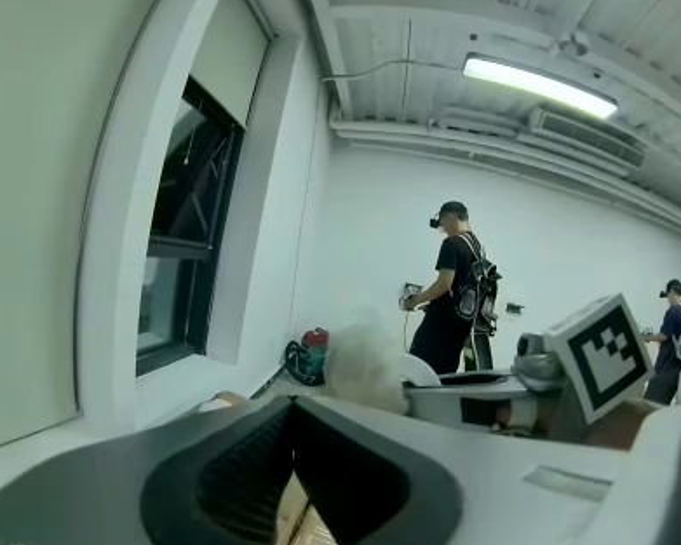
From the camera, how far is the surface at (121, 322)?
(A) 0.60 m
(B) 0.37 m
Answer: A
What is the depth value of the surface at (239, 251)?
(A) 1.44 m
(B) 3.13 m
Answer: A
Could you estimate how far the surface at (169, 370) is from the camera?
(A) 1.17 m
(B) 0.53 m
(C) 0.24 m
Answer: A
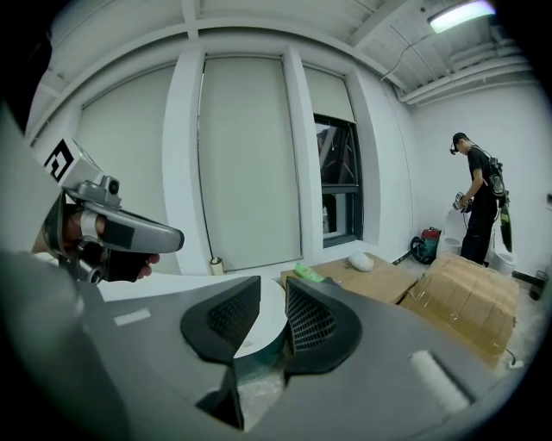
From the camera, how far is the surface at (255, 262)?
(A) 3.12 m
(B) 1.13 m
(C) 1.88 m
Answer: B
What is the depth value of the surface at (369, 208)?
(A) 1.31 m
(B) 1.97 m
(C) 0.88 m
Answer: A
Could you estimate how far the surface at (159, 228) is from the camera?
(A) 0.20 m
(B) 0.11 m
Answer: B
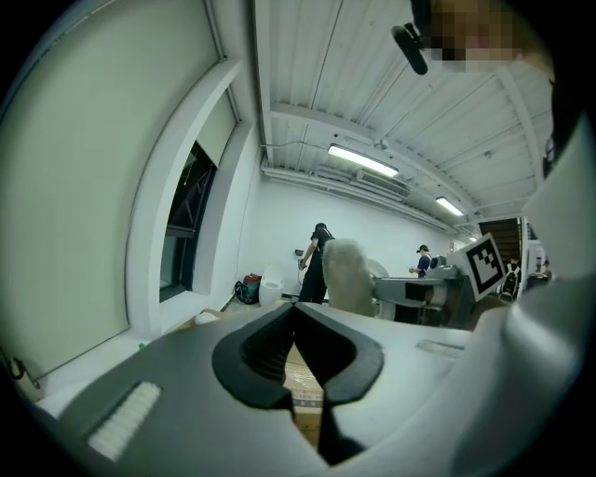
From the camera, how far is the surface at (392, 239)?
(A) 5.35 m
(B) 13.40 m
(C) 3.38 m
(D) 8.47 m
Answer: C
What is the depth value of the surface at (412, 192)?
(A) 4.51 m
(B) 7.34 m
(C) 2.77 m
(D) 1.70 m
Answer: C
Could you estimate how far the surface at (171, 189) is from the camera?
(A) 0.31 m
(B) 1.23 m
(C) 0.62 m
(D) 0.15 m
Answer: C
